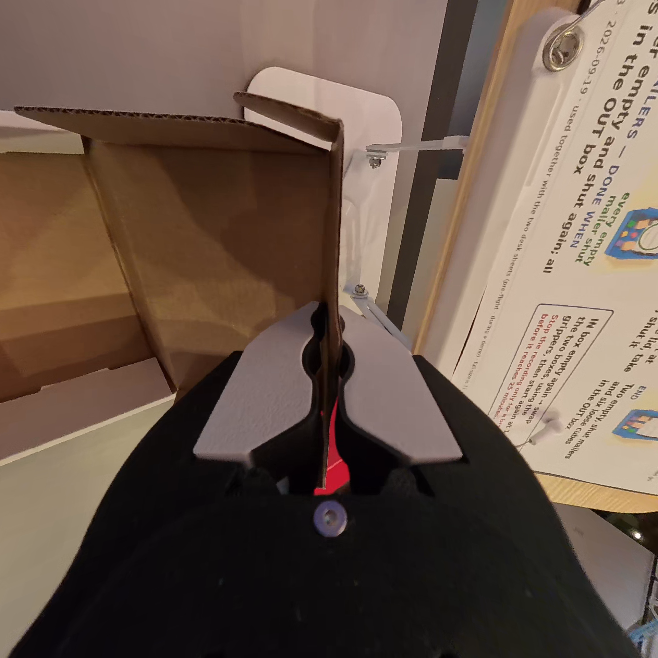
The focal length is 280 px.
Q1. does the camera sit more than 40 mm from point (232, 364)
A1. yep

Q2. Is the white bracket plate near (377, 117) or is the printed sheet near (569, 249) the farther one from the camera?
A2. the white bracket plate

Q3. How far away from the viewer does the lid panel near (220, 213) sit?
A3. 129 mm

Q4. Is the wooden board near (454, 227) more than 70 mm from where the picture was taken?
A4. yep

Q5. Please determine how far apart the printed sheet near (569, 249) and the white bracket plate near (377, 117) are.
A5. 214 mm

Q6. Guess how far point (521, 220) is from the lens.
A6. 124 mm

